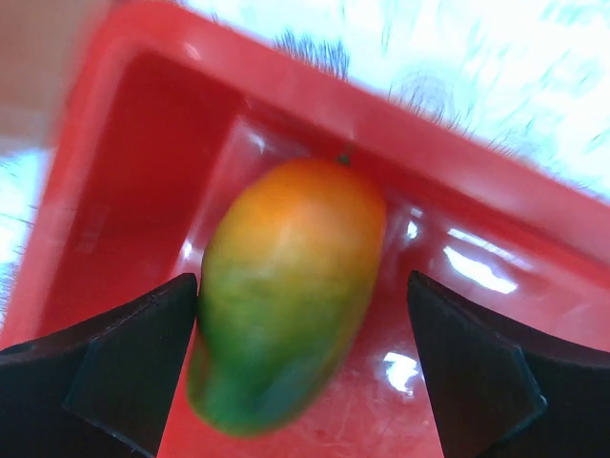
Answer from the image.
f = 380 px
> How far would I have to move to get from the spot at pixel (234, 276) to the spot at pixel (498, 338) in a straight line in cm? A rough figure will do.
7 cm
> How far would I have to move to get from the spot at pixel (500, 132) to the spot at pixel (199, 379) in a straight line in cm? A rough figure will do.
15 cm
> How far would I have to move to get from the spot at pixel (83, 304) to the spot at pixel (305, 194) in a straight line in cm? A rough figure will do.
9 cm
